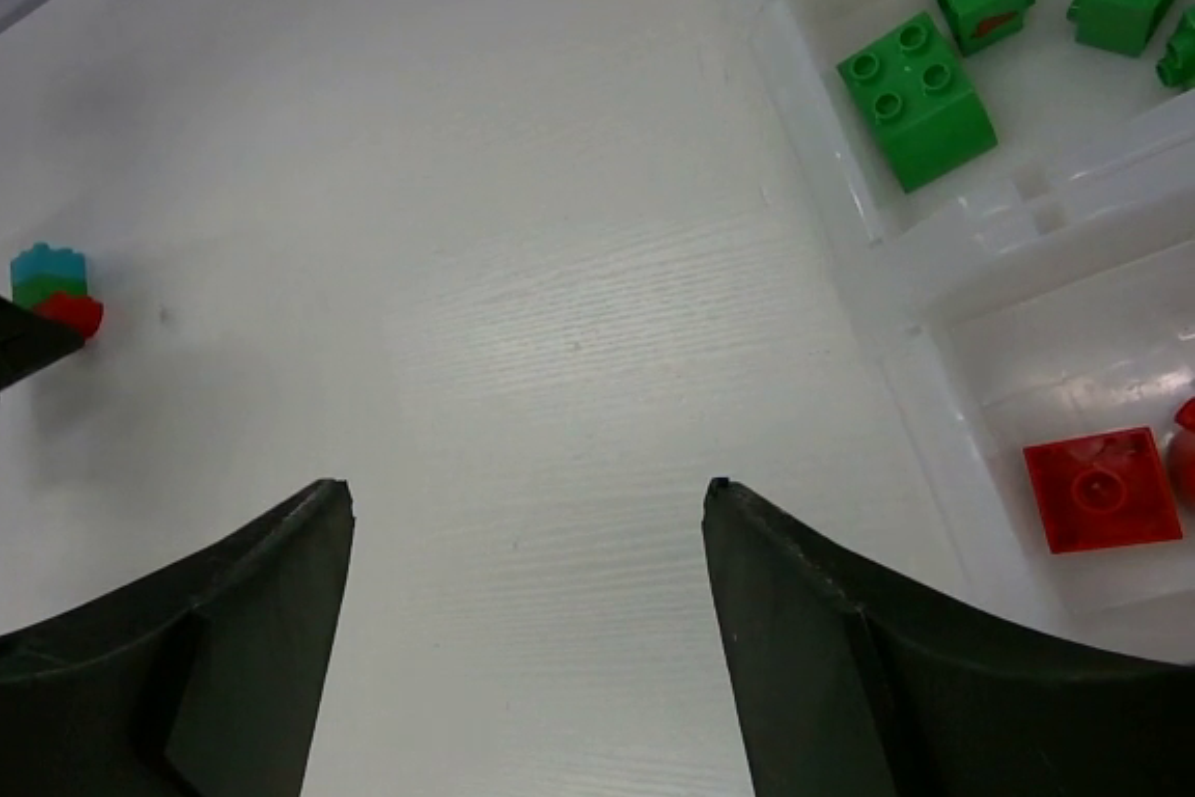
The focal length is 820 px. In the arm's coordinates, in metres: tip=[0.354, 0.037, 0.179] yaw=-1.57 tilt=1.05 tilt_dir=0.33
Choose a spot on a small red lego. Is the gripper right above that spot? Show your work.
Small red lego: at (1100, 484)
Where the gripper would land: (768, 480)
Offset right in the image ≈ 0.100 m
Offset up in the image ≈ -0.001 m
Image right, in the arm's axes = (cos(yaw), sin(yaw)) = (cos(-1.57), sin(-1.57)) = (0.001, -1.000)
Image up, in the arm's axes = (-sin(yaw), cos(yaw)) = (1.000, 0.001)
Move = offset right · image right + offset up · image up = 0.100 · (0.001, -1.000) + (-0.001) · (1.000, 0.001) = (-0.001, -0.100) m
Target = tip + move = (0.354, 0.037) + (-0.001, -0.100) = (0.353, -0.063) m
Length of the move = √((-0.001)² + (-0.100)²) = 0.100 m
Lined up (within 0.02 m)? 0.100 ≥ 0.02, so no
